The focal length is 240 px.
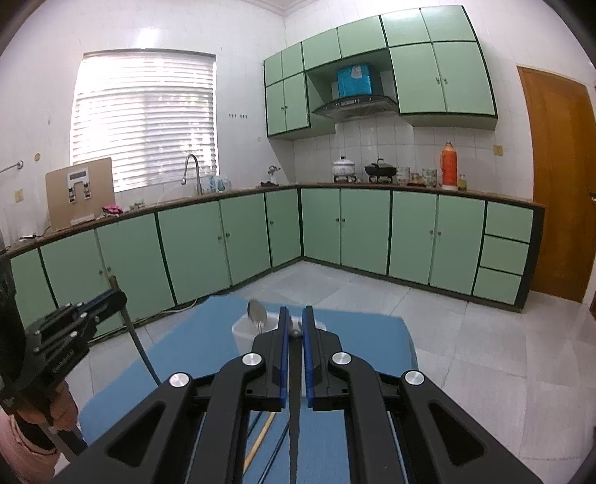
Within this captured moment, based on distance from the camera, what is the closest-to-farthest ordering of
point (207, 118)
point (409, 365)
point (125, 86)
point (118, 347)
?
point (409, 365), point (118, 347), point (125, 86), point (207, 118)

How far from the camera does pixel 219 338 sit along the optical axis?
52.0 centimetres

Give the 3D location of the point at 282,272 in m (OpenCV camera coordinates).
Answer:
(-0.150, 0.285, 2.216)

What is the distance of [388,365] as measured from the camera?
0.405m

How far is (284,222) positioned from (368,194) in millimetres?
825

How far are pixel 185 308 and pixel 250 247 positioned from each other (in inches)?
28.65

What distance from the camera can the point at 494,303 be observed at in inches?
48.67

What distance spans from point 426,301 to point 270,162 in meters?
2.174

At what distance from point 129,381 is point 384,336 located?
1.941 feet

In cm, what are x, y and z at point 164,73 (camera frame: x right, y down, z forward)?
(-123.9, -161.0, 154.0)

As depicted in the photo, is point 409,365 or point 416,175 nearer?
point 409,365

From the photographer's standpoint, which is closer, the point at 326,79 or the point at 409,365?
the point at 409,365

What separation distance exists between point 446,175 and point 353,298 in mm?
1134

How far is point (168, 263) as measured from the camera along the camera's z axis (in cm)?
144.8

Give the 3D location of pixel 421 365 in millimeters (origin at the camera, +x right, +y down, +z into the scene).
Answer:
(623, 608, 944)

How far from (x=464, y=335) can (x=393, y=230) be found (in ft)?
3.152

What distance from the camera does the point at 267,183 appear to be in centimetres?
217.6

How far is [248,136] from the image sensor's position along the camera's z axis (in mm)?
2376

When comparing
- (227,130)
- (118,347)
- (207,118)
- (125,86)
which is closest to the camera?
(118,347)

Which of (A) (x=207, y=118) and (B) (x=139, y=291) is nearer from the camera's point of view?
(B) (x=139, y=291)

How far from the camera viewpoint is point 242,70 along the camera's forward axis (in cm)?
213.1

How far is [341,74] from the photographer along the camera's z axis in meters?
1.876

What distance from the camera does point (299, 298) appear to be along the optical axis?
5.666 feet
